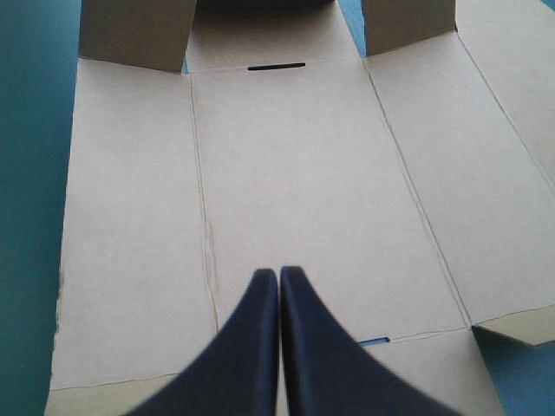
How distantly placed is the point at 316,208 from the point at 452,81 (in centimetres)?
22.0

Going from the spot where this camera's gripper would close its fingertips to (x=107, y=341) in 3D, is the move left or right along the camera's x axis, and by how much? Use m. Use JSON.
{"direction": "left", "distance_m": 0.110}

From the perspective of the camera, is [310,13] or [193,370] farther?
[310,13]

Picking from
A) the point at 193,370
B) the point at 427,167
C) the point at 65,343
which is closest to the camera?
the point at 193,370

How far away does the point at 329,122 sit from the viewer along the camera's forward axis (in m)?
0.403

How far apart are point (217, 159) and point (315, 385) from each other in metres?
0.314

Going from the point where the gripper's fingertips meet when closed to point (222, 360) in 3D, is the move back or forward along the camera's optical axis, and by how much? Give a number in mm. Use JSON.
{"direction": "back", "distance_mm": 46}

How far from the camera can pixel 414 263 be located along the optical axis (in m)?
0.330

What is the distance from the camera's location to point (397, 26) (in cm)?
45.5

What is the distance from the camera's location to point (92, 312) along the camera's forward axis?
29.0 centimetres

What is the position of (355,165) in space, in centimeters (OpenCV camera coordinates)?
(7.2, -1.9, 37.8)

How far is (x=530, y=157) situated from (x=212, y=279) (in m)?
0.308

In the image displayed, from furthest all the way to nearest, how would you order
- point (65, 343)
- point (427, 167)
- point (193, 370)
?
point (427, 167) > point (65, 343) > point (193, 370)

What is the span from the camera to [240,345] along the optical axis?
3.11 inches

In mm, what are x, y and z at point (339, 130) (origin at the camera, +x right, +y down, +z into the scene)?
(61, -53, 400)

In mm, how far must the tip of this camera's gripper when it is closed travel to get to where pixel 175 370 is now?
187

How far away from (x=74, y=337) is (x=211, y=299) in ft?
0.294

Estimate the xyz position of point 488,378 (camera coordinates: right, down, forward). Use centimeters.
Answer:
(14.2, 12.7, 28.7)

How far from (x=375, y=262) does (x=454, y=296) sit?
0.199ft

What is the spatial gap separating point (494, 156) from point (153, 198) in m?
0.305

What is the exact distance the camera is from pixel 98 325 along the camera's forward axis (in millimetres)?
286

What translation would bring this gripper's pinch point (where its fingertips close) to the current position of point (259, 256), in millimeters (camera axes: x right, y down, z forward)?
(-12, 21, 202)

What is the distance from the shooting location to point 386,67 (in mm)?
452

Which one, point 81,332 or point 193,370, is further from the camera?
point 81,332

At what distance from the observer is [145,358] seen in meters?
0.277

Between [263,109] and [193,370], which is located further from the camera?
[263,109]

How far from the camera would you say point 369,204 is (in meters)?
0.356
